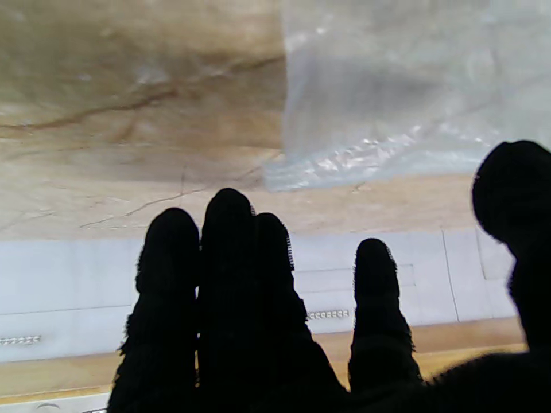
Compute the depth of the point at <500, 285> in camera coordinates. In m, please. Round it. 0.40
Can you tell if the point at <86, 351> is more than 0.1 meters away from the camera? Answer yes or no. yes
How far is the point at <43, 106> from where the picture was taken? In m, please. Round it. 0.12
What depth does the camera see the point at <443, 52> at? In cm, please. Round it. 9
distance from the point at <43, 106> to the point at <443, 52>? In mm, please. 140
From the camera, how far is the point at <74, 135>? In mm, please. 140
